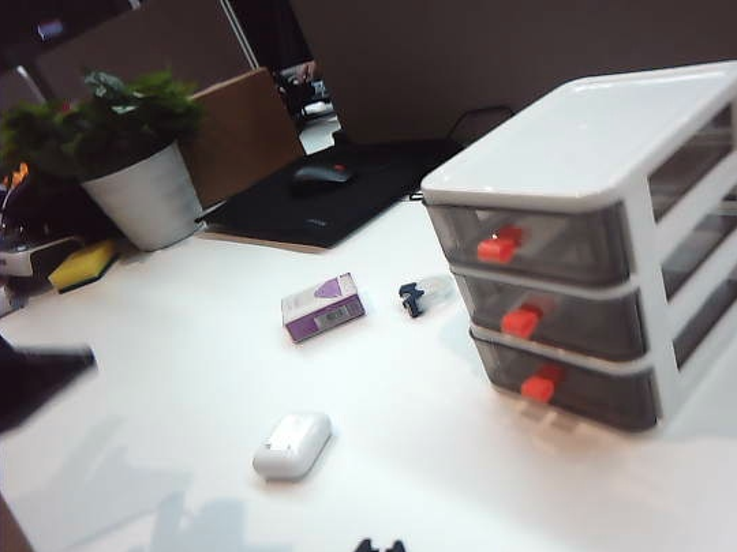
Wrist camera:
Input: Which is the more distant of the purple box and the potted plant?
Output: That would be the potted plant.
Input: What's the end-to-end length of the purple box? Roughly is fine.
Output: Roughly 73 mm.
